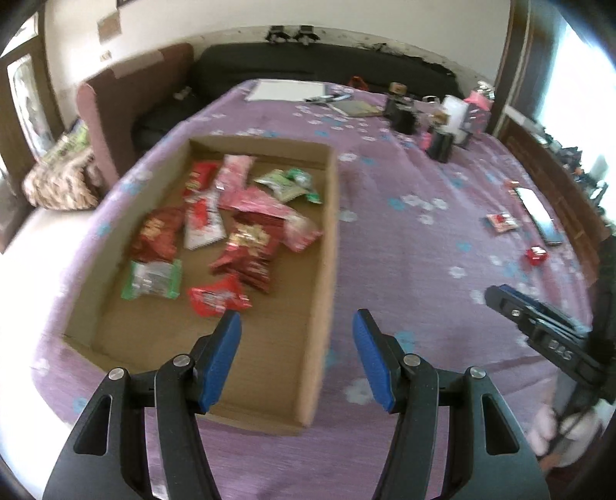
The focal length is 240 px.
How much is the distance from the surface at (x=190, y=384) to the surface at (x=424, y=100)?
[A] 86 cm
[B] 340 cm
[C] 43 cm
[D] 171 cm

D

How much is the distance from the surface at (x=148, y=106) to the surface at (x=242, y=423)?
[A] 157 cm
[B] 72 cm

A

How much is the distance from the surface at (x=307, y=125) to the surface at (x=423, y=315)?
[A] 21 cm
[B] 66 cm
[C] 12 cm
[D] 37 cm

D

I'm trying to figure out how much farther back the surface at (x=200, y=101) is than the surface at (x=148, y=106). Any idea?
[A] 10 cm
[B] 22 cm

B

I want to know how far the surface at (x=424, y=100) is from the camera.
[A] 167 cm
[B] 113 cm

B

is the surface at (x=242, y=423) further away than 20 cm from cam
[A] No
[B] Yes

A

Which one is more distant from the lens: the surface at (x=190, y=384) or the surface at (x=307, y=125)?
[A] the surface at (x=190, y=384)
[B] the surface at (x=307, y=125)

B

So how far away from us is the surface at (x=423, y=315) in this picture?
[A] 19 cm
[B] 37 cm

A

